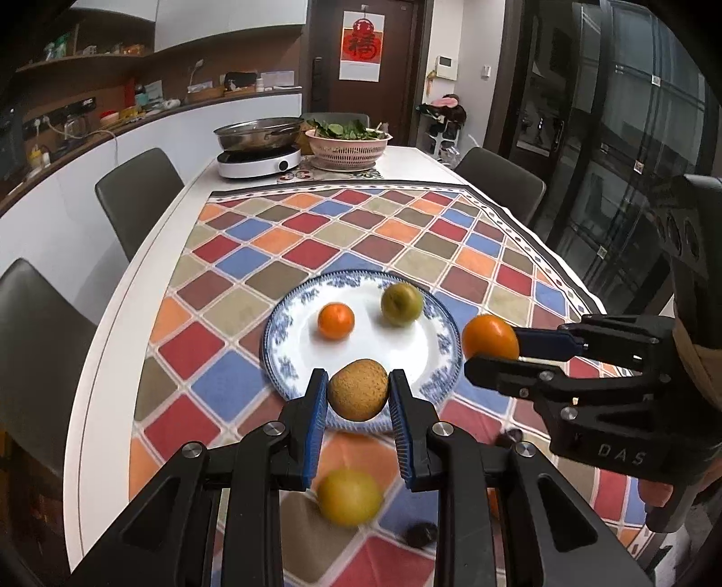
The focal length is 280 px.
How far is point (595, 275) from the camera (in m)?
1.024
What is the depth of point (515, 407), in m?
0.252
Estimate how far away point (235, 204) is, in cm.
54.5
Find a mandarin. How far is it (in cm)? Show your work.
Position in the image: (335, 321)
Opposite edges: (336, 302), (336, 341)
Apparent size = 341 - 302 = 39 px
Physical size ~ 4.1 cm
Distance from the camera = focal length * physical size / apparent size = 280 * 4.1 / 39 = 29.4 cm
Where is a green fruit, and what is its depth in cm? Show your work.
Position in the image: (402, 304)
Opposite edges: (402, 281), (402, 328)
Apparent size = 328 - 281 = 47 px
Physical size ~ 5.1 cm
Distance from the camera = focal length * physical size / apparent size = 280 * 5.1 / 47 = 30.4 cm
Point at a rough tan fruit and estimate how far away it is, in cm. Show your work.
Position in the image: (358, 395)
Opposite edges: (328, 390), (387, 390)
Apparent size = 387 - 328 = 59 px
Physical size ~ 2.4 cm
Distance from the camera = focal length * physical size / apparent size = 280 * 2.4 / 59 = 11.4 cm
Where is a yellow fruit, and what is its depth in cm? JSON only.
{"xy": [350, 496], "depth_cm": 15.6}
